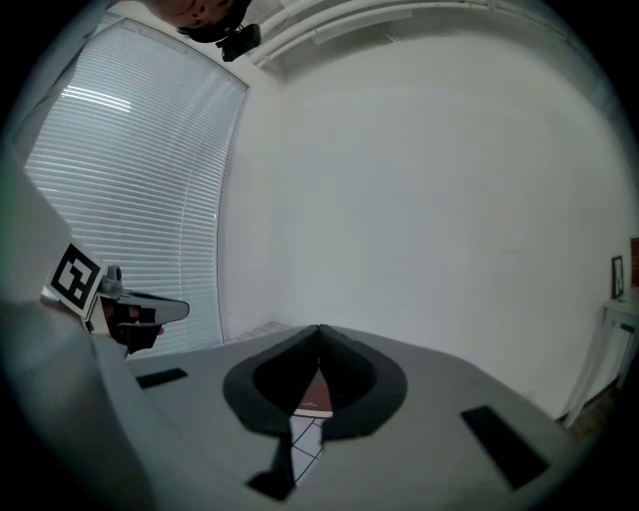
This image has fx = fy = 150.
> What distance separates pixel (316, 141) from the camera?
705 mm
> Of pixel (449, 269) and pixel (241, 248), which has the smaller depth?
Pixel (449, 269)
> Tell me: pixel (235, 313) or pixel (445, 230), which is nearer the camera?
Pixel (445, 230)
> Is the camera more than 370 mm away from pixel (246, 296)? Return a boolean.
True
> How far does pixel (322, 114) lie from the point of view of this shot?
691 mm
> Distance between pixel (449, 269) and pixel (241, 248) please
878 mm
